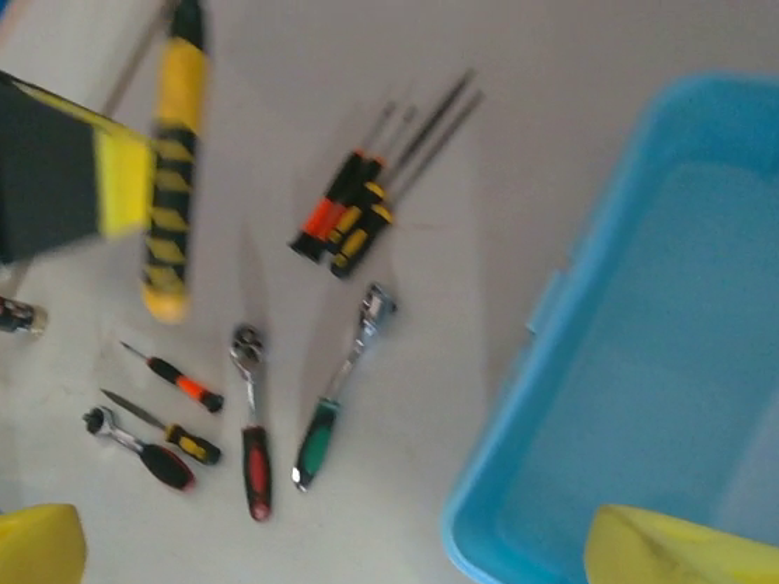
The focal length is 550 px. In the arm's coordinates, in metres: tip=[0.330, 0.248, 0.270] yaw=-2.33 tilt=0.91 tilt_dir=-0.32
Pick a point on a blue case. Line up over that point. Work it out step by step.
Blue case: at (640, 402)
Going straight down, the gripper lands at: (551, 528)
Error right in the image ≈ 0.054 m
Error up in the image ≈ 0.065 m
Image right, in the arm's axes = (cos(yaw), sin(yaw)) = (cos(-2.33), sin(-2.33)) = (-0.688, -0.725)
Image up, in the arm's axes = (-sin(yaw), cos(yaw)) = (0.725, -0.688)
Move = error right × image right + error up × image up = 0.054 × (-0.688, -0.725) + 0.065 × (0.725, -0.688) = (0.010, -0.084) m
Target = tip + move = (0.330, 0.248) + (0.010, -0.084) = (0.340, 0.164) m
Distance to move = √(0.010² + (-0.084)²) = 0.085 m
Lined up already (within 0.02 m)? 0.085 ≥ 0.02, so no
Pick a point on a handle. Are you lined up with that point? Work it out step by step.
Handle: at (313, 448)
Going straight down, the gripper lands at: (551, 528)
Error right in the image ≈ -0.146 m
Error up in the image ≈ 0.051 m
Image right, in the arm's axes = (cos(yaw), sin(yaw)) = (cos(-2.33), sin(-2.33)) = (-0.688, -0.725)
Image up, in the arm's axes = (-sin(yaw), cos(yaw)) = (0.725, -0.688)
Move = error right × image right + error up × image up = -0.146 × (-0.688, -0.725) + 0.051 × (0.725, -0.688) = (0.137, 0.071) m
Target = tip + move = (0.330, 0.248) + (0.137, 0.071) = (0.467, 0.319) m
Distance to move = √(0.137² + 0.071²) = 0.154 m
Lined up (within 0.02 m)? 0.154 ≥ 0.02, so no
